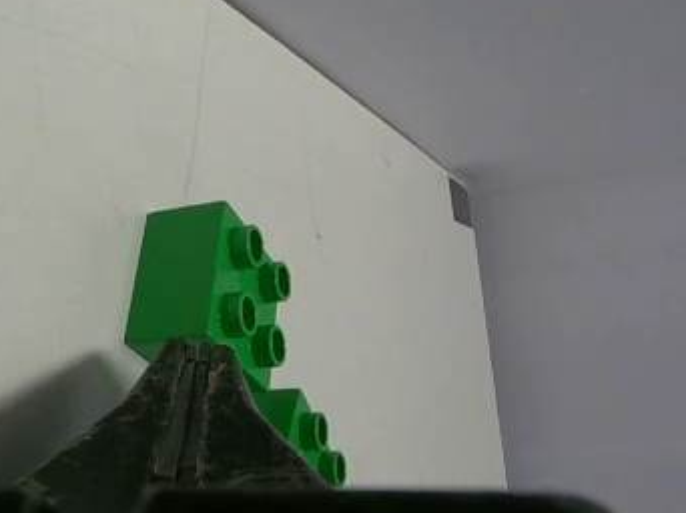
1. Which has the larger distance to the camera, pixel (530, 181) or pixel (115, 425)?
pixel (530, 181)
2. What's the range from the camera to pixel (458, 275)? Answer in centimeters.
approximately 59cm
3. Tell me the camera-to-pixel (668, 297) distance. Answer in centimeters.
approximately 72cm
